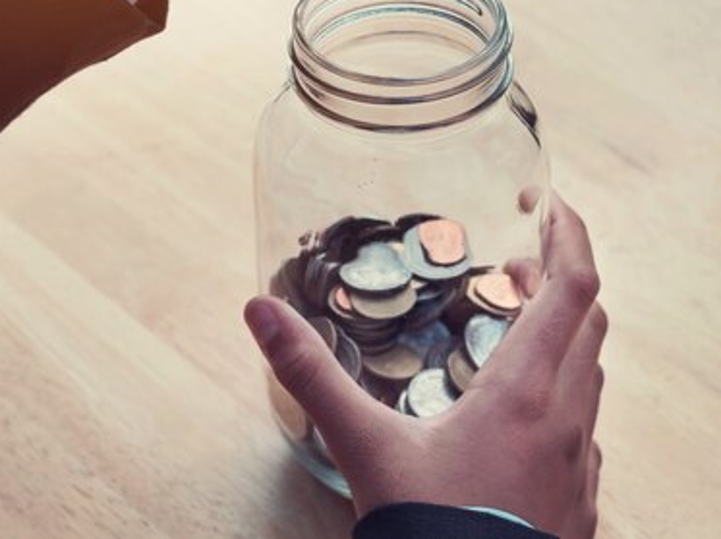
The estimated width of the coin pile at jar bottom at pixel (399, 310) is 3.0 inches.
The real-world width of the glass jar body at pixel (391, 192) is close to 3.4 inches.
